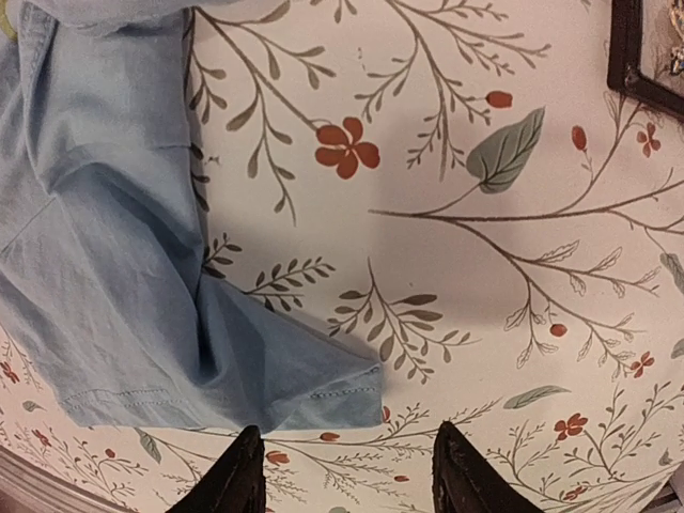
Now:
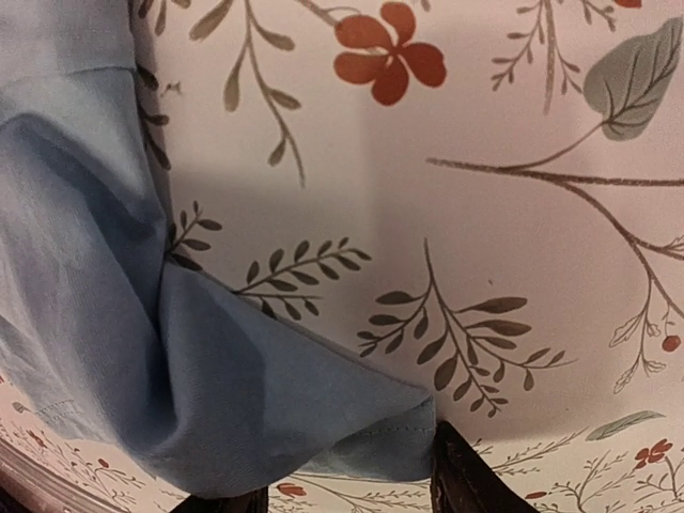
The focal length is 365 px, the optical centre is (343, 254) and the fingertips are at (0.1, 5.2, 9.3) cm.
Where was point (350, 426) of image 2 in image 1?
[322, 385]
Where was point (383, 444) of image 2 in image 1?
[346, 401]
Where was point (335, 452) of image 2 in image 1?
[313, 410]
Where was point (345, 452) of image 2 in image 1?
[319, 408]
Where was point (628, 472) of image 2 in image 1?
[552, 444]
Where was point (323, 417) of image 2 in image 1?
[303, 378]
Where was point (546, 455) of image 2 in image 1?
[473, 420]
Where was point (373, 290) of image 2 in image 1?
[337, 290]
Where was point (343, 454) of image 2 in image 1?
[318, 410]
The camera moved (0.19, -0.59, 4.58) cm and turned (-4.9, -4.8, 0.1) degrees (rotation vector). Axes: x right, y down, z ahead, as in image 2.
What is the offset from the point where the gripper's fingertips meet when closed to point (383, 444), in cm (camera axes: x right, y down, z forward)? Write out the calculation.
Match in image 1: (346, 401)
Lens distortion: too large to triangulate
Depth by eye ~ 8.7 cm
Right of the camera ~ 1.0 cm
Down from the camera ~ 5.0 cm
From the fingertips = (right, down, depth) - fingertips = (1.0, 5.0, 8.7) - (0.1, 5.2, 9.3) = (0.9, -0.2, -0.6) cm
Between the fingers? yes
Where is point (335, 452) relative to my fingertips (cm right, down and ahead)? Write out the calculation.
Match in image 1: (313, 410)
Lens distortion: too large to triangulate
Depth by eye ~ 8.8 cm
Right of the camera ~ -0.2 cm
Down from the camera ~ 5.3 cm
From the fingertips = (right, down, depth) - fingertips = (-0.2, 5.3, 8.8) - (0.1, 5.2, 9.3) = (-0.3, 0.1, -0.5) cm
Between the fingers? yes
